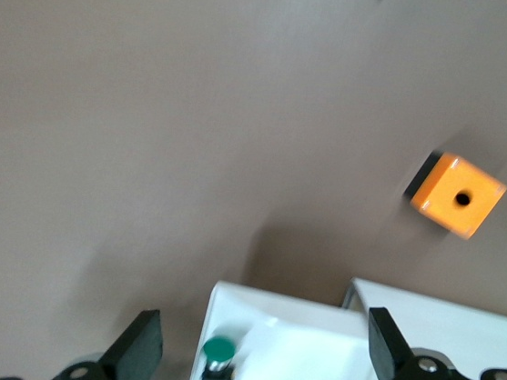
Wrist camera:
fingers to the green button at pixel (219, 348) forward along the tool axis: 0.22 meters
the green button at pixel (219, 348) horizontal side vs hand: left
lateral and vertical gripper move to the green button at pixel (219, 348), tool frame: left by 0.07 meters, down by 0.15 meters
